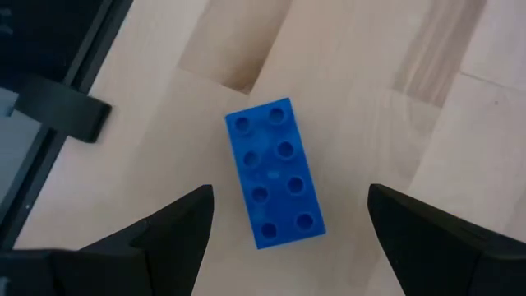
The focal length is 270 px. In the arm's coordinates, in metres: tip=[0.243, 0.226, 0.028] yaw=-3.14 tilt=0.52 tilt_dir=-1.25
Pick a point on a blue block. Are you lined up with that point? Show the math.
Blue block: at (282, 205)
Where the gripper would land: (292, 194)
Gap right in the picture ≈ -0.005 m
Gap up in the picture ≈ -0.005 m
Picture right, in the arm's axes = (cos(yaw), sin(yaw)) = (cos(-3.14), sin(-3.14)) = (-1.000, -0.002)
Picture up, in the arm's axes = (-sin(yaw), cos(yaw)) = (0.002, -1.000)
Move = gap right * picture right + gap up * picture up = -0.005 * (-1.000, -0.002) + (-0.005) * (0.002, -1.000) = (0.005, 0.005) m
Goal = tip + move = (0.243, 0.226) + (0.005, 0.005) = (0.248, 0.231) m
Length of the move = sqrt(0.005^2 + 0.005^2) = 0.007 m
Lined up (within 0.02 m)? 0.007 < 0.02, so yes
